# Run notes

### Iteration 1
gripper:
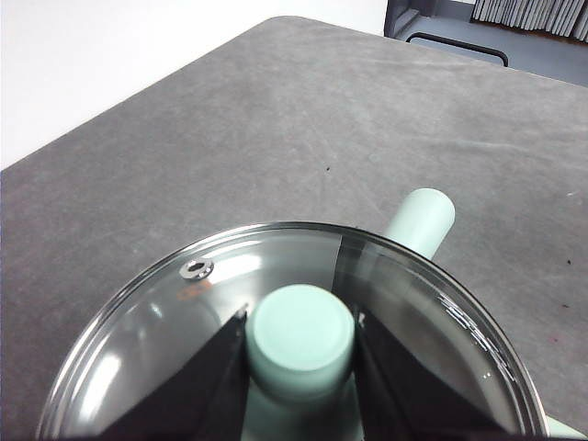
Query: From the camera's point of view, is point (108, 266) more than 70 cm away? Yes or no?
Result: No.
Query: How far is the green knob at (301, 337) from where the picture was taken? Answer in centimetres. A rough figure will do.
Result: 11 cm.
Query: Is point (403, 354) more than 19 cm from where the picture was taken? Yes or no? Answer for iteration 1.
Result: No.

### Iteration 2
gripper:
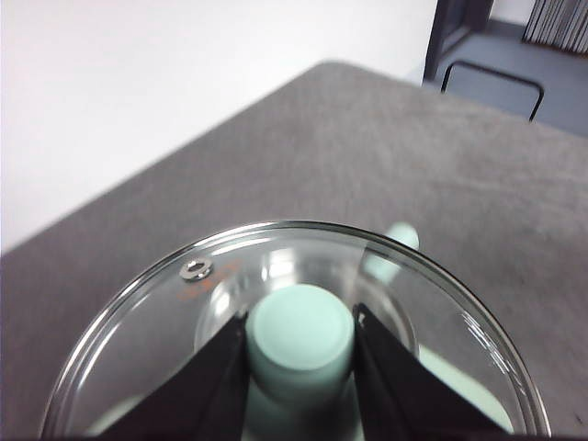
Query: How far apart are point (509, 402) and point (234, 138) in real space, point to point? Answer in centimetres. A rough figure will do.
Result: 62 cm.
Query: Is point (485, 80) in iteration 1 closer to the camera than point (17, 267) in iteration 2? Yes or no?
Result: No.

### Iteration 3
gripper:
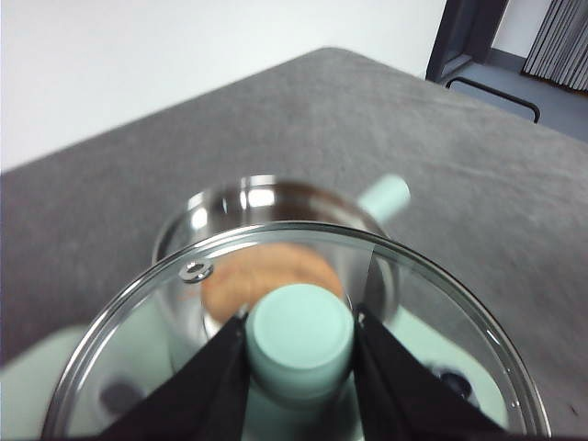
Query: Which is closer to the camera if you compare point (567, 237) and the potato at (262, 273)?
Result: The potato at (262, 273).
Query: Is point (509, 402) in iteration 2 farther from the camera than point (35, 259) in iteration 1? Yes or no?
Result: No.

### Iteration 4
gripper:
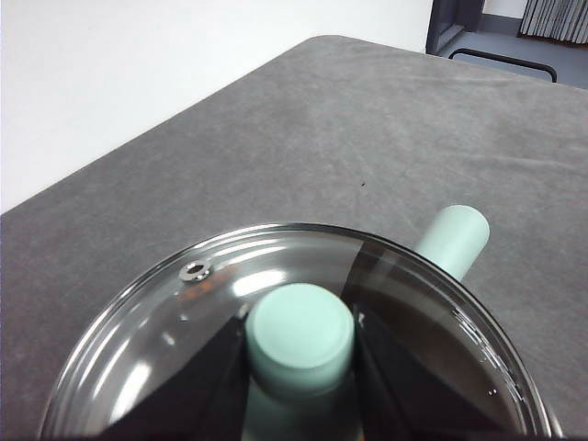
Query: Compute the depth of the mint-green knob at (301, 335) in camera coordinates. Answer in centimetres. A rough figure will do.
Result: 11 cm.
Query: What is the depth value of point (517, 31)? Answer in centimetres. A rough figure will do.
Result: 283 cm.
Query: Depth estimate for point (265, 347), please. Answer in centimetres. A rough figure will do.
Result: 11 cm.

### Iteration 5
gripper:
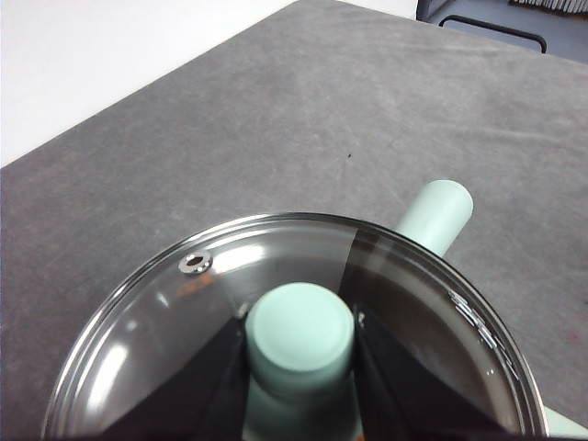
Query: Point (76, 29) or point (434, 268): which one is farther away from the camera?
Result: Point (76, 29).
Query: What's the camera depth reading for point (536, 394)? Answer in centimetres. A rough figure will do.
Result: 14 cm.
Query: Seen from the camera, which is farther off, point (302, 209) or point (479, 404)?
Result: Point (302, 209).

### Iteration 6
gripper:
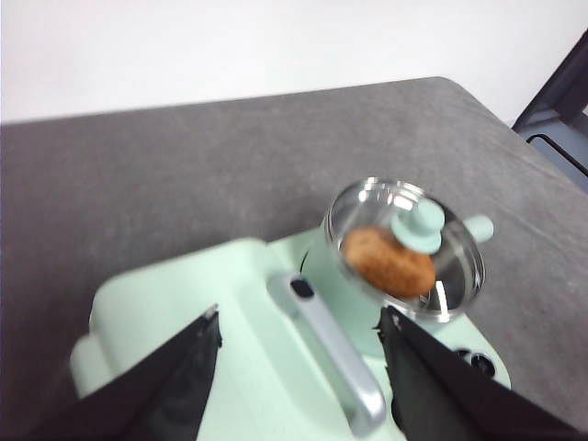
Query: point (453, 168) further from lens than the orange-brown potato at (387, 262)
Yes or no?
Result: Yes.
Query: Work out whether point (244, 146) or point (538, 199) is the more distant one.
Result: Point (538, 199).
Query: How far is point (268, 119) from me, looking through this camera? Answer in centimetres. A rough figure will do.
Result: 69 cm.
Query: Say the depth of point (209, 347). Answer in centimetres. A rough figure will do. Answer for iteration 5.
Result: 10 cm.
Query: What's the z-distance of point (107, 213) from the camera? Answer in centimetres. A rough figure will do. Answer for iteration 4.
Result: 43 cm.
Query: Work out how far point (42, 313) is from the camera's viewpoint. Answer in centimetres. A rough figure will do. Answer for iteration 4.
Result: 34 cm.
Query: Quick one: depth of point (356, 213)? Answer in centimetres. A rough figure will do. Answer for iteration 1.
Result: 41 cm.
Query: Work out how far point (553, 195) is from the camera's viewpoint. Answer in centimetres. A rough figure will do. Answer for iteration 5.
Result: 41 cm.
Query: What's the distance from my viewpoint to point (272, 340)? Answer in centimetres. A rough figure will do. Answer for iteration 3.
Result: 11 cm.
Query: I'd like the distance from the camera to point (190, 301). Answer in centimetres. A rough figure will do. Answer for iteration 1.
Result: 17 cm.
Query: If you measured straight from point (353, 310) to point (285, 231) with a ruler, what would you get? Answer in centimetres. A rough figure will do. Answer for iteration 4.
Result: 9 cm.
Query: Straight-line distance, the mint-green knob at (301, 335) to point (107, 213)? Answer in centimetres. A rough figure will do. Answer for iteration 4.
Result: 38 cm.
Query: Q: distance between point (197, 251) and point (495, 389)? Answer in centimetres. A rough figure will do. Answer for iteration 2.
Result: 13 cm.
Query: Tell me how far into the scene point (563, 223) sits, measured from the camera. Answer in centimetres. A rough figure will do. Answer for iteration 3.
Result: 55 cm.
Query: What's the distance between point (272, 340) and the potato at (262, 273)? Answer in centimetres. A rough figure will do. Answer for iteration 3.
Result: 8 cm.
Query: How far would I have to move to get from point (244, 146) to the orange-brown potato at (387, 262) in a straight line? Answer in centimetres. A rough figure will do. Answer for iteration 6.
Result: 33 cm.
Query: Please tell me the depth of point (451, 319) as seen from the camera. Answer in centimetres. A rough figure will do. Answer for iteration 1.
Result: 17 cm.
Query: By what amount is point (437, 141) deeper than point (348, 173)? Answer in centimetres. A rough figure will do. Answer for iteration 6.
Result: 14 cm.
